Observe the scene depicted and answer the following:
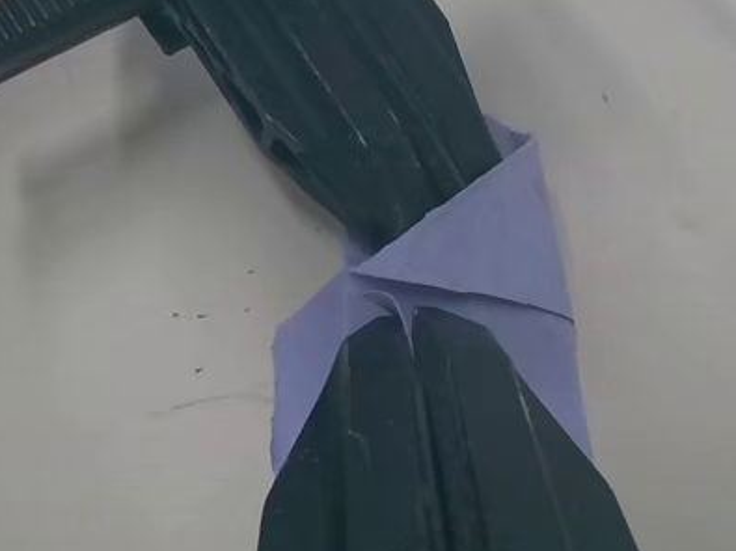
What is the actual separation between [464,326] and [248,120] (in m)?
0.051

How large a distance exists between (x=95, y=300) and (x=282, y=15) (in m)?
0.060

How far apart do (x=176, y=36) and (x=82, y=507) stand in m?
0.085

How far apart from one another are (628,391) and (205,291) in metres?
0.071

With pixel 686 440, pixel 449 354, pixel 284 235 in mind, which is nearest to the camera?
pixel 449 354

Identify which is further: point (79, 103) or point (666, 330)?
point (79, 103)

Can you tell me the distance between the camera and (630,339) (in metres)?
0.114

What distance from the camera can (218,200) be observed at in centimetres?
14.1

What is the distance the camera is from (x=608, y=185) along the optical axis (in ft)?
0.430

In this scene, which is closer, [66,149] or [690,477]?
[690,477]

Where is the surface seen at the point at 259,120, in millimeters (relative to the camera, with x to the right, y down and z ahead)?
(-17, -24, 113)

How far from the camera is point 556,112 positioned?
0.143 metres

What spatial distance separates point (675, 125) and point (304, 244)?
0.239ft

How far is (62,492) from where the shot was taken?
111mm

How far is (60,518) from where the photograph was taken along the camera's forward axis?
0.356ft

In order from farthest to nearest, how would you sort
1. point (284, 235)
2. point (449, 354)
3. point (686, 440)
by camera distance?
point (284, 235) > point (686, 440) > point (449, 354)

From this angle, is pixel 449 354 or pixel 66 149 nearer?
pixel 449 354

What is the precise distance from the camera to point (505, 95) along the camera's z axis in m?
0.147

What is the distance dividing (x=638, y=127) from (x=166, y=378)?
97 mm

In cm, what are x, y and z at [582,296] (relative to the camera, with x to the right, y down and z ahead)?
(3.4, 0.3, 11.9)

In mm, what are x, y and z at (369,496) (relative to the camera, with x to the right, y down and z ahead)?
(0, 19, 64)

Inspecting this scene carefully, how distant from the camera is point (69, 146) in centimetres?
15.4

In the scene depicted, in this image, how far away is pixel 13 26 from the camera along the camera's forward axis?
11.6 centimetres
